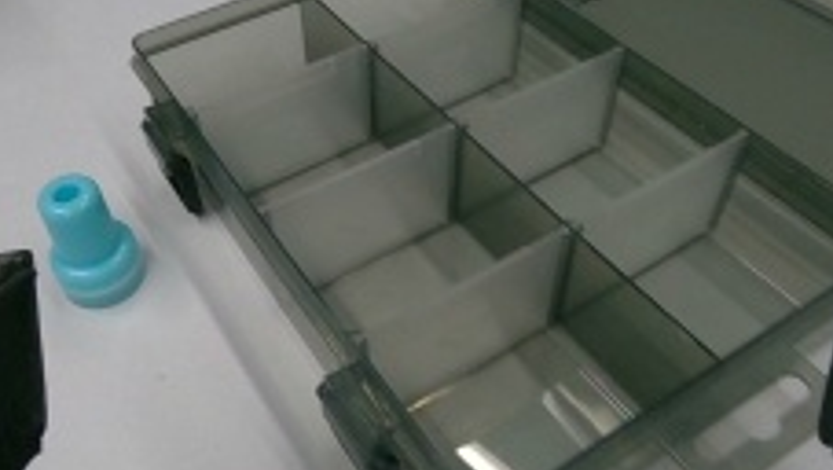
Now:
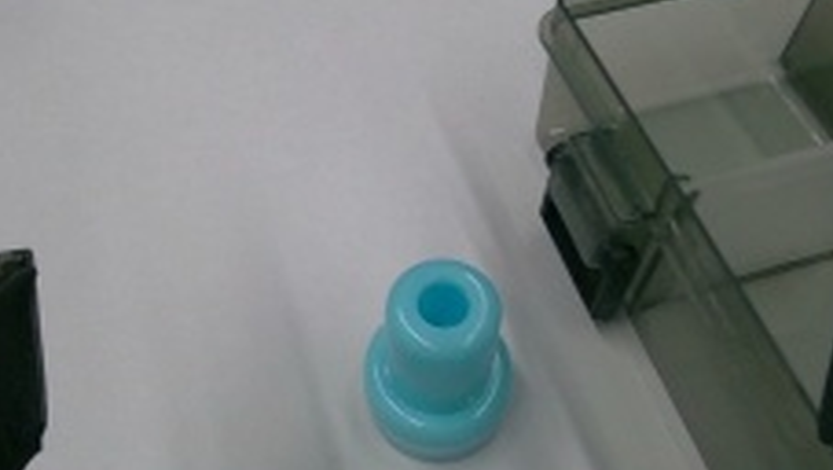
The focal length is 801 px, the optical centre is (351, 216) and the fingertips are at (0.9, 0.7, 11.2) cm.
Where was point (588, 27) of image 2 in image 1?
[155, 61]
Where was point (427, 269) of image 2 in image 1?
[60, 181]
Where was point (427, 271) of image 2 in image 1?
[60, 181]
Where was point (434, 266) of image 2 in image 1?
[65, 179]
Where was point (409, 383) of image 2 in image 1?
[63, 247]
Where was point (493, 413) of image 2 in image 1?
[129, 266]
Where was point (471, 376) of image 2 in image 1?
[101, 236]
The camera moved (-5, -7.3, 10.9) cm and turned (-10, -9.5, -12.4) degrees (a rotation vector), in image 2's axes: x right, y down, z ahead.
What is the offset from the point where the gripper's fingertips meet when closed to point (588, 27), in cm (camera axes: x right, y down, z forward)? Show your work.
In image 1: (155, 61)
Lens distortion: small
With the camera's turn undone = (155, 61) rotated by (10, 9.5, 12.4) degrees = (338, -110)
Parallax in x = 338 - 588 = -250 px
Pixels from centre = 338 - 351 = -13 px
Depth = (focal length × move right - pixels from centre × move ahead) / parallax = (801 × (-5) - (-13) × 10.9) / (-250) = (-4005 - (-141.7)) / (-250) = -3863.3 / (-250) = 15.5 cm
Right of the camera = (x - centre x) × depth / focal length = (588 - 351) × 15.5 / 801 = 4.6 cm
Down from the camera = (y - centre y) × depth / focal length = (27 - 216) × 15.5 / 801 = -3.7 cm
Offset = (right, down, depth) - fingertips = (4.6, -3.7, 15.5) - (0.9, 0.7, 11.2) = (3.7, -4.4, 4.3) cm
Is that point where the fingertips would close? no
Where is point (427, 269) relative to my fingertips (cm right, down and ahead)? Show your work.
In image 1: (60, 181)
Lens distortion: small
With the camera's turn undone = (60, 181) rotated by (10, 9.5, 12.4) degrees = (225, -3)
Parallax in y = -3 - 269 = -272 px
Pixels from centre = -3 - 216 = -219 px
Depth = (focal length × move down - pixels from centre × move ahead) / parallax = (801 × (-7.3) - (-219) × 10.9) / (-272) = (-5847.3 - (-2387.1)) / (-272) = -3460.2 / (-272) = 12.7 cm
Right of the camera = (x - centre x) × depth / focal length = (427 - 351) × 12.7 / 801 = 1.2 cm
Down from the camera = (y - centre y) × depth / focal length = (269 - 216) × 12.7 / 801 = 0.8 cm
Offset = (right, down, depth) - fingertips = (1.2, 0.8, 12.7) - (0.9, 0.7, 11.2) = (0.3, 0.1, 1.5) cm
Is that point where the fingertips would close? maybe
